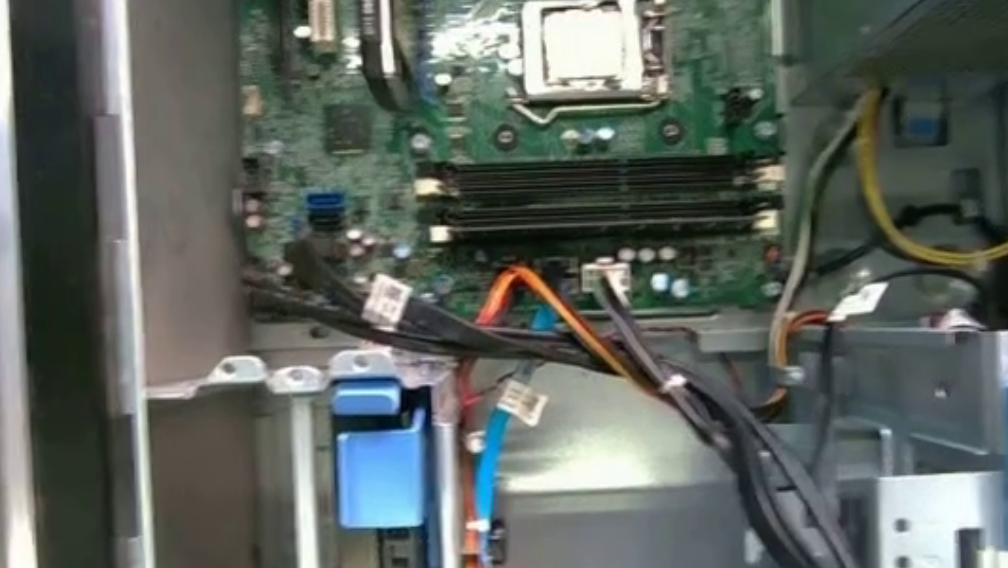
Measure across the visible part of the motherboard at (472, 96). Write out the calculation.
True size: about 24.1 cm
Edges: (243, 96), (774, 96)
Apparent size = 774 - 243 = 531 px
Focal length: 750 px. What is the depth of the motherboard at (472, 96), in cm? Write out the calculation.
Depth = focal length * true size / apparent size = 750 * 24.1 / 531 = 34.0 cm
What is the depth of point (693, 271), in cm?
33.8
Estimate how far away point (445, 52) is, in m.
0.338
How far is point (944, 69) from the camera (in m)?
0.307
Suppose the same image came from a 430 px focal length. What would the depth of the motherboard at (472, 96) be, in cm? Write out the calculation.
Depth = focal length * true size / apparent size = 430 * 24.1 / 531 = 19.5 cm
